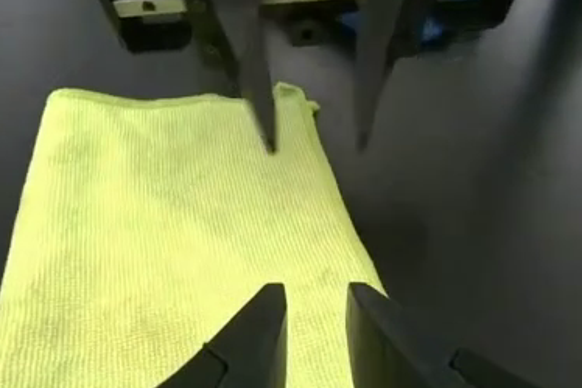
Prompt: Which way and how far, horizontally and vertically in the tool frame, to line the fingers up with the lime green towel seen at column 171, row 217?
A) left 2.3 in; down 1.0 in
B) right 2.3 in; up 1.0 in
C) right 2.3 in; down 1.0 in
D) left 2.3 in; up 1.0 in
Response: A

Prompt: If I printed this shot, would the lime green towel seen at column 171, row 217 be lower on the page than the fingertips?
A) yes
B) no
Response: B

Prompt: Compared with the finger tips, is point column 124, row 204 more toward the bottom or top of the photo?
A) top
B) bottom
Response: A

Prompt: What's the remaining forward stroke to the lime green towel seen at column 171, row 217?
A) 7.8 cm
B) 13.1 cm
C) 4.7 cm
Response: B

